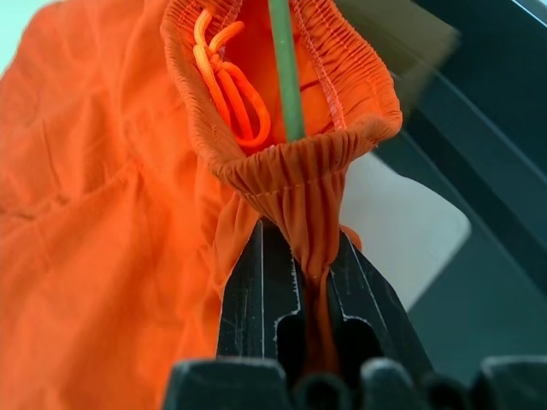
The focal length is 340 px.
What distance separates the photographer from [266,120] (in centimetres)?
10.4

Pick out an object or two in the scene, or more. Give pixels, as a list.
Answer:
- green wire [287,67]

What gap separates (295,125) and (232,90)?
0.033 m

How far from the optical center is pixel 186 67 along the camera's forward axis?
0.101 m

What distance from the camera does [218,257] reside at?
4.08 inches

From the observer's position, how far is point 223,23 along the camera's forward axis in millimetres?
116

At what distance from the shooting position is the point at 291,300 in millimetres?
62

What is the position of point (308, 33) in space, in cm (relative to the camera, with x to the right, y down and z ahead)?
(1.3, -5.6, 11.0)

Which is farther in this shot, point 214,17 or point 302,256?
point 214,17

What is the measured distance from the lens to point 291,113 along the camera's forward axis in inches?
3.30

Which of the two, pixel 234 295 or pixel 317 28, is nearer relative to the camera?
pixel 234 295

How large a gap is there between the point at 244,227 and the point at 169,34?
0.220 ft

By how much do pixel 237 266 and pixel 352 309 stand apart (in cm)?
2.4

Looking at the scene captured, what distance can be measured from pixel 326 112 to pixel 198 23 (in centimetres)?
5.2

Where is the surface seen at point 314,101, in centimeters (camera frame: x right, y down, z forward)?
(1.5, -3.3, 10.8)

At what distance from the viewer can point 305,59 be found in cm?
11.0

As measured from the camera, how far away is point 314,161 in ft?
0.200
